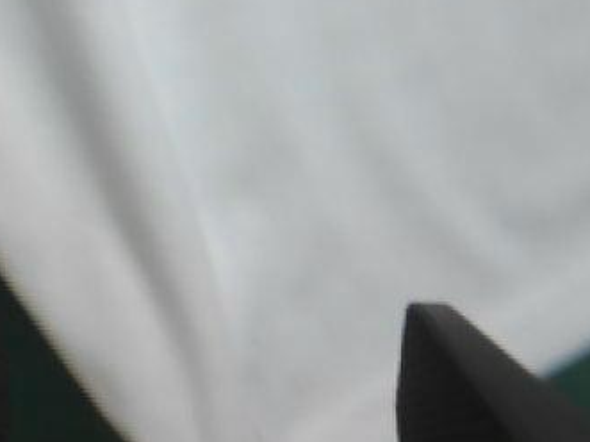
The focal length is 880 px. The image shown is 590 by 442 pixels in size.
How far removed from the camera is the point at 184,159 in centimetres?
22.0

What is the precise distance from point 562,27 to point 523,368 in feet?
0.53

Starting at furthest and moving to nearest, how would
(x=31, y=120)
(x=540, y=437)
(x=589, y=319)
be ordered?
(x=589, y=319)
(x=31, y=120)
(x=540, y=437)

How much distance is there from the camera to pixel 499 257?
0.26 metres

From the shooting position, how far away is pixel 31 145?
0.20 m

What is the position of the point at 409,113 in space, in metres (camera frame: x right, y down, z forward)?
(0.030, -0.029, 0.235)

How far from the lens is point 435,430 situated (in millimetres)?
109

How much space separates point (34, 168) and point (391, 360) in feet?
0.37

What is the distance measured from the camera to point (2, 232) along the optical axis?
0.21 meters

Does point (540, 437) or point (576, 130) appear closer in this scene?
point (540, 437)

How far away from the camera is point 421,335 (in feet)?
0.37

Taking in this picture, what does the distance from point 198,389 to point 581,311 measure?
11.2cm

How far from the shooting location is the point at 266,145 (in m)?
0.23

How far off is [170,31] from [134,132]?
0.03m

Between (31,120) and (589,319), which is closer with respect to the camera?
(31,120)

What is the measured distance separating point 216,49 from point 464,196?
80 mm

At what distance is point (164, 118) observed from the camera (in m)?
0.22

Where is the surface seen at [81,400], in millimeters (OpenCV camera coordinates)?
(-56, 47, 233)

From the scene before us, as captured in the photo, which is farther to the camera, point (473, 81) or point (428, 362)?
point (473, 81)

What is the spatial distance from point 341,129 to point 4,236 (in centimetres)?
9.0

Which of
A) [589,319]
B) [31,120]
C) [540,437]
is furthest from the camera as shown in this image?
[589,319]

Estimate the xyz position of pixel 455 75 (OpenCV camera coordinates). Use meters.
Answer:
(0.042, -0.039, 0.236)

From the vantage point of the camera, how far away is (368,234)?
0.24 m
